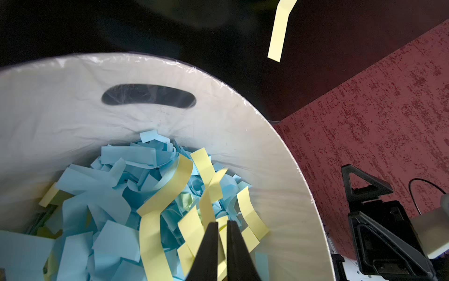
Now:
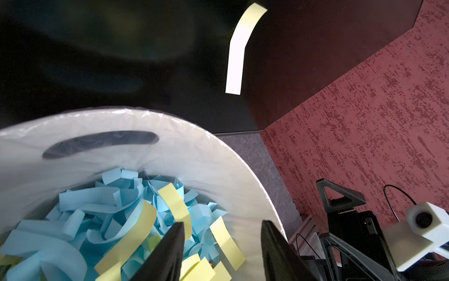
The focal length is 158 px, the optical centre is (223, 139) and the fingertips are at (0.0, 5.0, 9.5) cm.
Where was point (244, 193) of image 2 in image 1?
[272, 165]
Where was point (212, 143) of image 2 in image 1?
[247, 111]
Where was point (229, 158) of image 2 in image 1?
[261, 129]
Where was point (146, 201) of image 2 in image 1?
[182, 158]
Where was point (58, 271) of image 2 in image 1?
[102, 211]
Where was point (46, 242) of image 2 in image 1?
[93, 184]
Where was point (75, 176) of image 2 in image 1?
[117, 130]
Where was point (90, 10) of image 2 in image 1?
out of view
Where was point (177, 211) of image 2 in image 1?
[207, 176]
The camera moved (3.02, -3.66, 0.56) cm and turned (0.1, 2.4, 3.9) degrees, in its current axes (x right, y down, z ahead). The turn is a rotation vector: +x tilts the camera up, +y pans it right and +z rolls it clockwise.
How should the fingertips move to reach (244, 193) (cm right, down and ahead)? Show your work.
In image 1: (272, 165)
Lens distortion: small
Corrected for the turn = (272, 165) rotated by (-0.1, -2.4, -3.9) degrees = (266, 162)
Parallax in y = 162 - 193 = -31 px
Pixels from centre = 162 - 139 = 23 px
Depth = (focal length * move down - pixels from centre * move ahead) / parallax = (158 * (-3.66) - 23 * 0.56) / (-31) = (-578.28 - 12.88) / (-31) = -591.16 / (-31) = 19.1 cm
Right of the camera ~ 2.6 cm
Down from the camera ~ 6.1 cm
Offset = (right, down, depth) - fingertips = (2.6, 6.1, 19.1) - (0.0, 5.0, 9.5) = (2.6, 1.1, 9.6) cm
Is that point where the fingertips would close? no
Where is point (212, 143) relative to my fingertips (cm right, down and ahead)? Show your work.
In image 1: (247, 111)
Lens distortion: small, but non-square pixels can throw off triangulation
Estimated depth ~ 18.1 cm
Right of the camera = (x - centre x) * depth / focal length = (212 - 223) * 18.1 / 158 = -1.3 cm
Down from the camera = (y - centre y) * depth / focal length = (143 - 139) * 18.1 / 158 = 0.5 cm
Offset = (right, down, depth) - fingertips = (-1.3, 0.5, 18.1) - (0.0, 5.0, 9.5) = (-1.3, -4.5, 8.6) cm
Is that point where the fingertips would close? no
